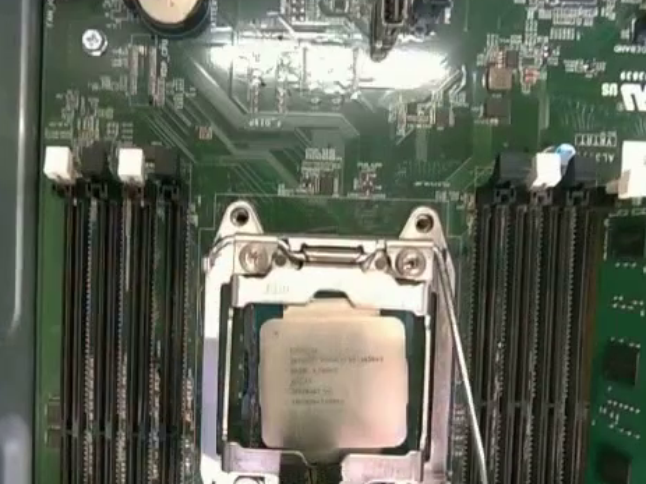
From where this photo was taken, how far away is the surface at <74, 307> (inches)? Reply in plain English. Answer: The surface at <74, 307> sits 6.4 in from the camera.
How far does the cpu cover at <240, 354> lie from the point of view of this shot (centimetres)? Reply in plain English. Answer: From where the picture was taken, the cpu cover at <240, 354> is about 16.3 cm away.
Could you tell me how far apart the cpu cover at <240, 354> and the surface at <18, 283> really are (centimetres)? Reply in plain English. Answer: In the real scene, the cpu cover at <240, 354> and the surface at <18, 283> are separated by 7.0 cm, point to point.
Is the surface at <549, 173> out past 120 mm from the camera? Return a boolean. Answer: True
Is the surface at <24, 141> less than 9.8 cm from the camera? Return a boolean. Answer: False
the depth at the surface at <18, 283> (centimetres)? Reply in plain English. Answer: The z-distance from the camera to the surface at <18, 283> is 15.8 cm.
